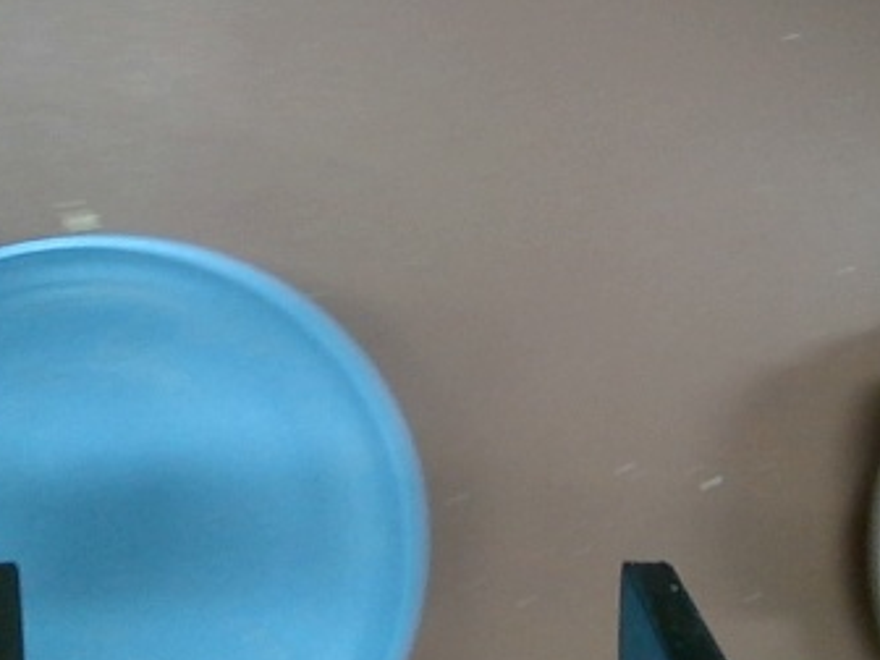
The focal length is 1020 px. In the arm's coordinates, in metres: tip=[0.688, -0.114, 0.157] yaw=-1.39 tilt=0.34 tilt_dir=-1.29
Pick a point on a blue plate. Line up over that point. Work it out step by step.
Blue plate: at (127, 417)
Going straight down, the gripper lands at: (189, 377)
Gap right in the picture ≈ -0.019 m
Gap up in the picture ≈ -0.011 m
Picture right, in the arm's axes = (cos(yaw), sin(yaw)) = (cos(-1.39), sin(-1.39)) = (0.180, -0.984)
Picture up, in the arm's axes = (-sin(yaw), cos(yaw)) = (0.984, 0.180)
Move = gap right * picture right + gap up * picture up = -0.019 * (0.180, -0.984) + (-0.011) * (0.984, 0.180) = (-0.014, 0.017) m
New position = tip + move = (0.688, -0.114) + (-0.014, 0.017) = (0.674, -0.097) m
Distance to move = sqrt((-0.014)^2 + 0.017^2) = 0.022 m
Lined up before moving (within 0.02 m)? 0.022 >= 0.02, so no
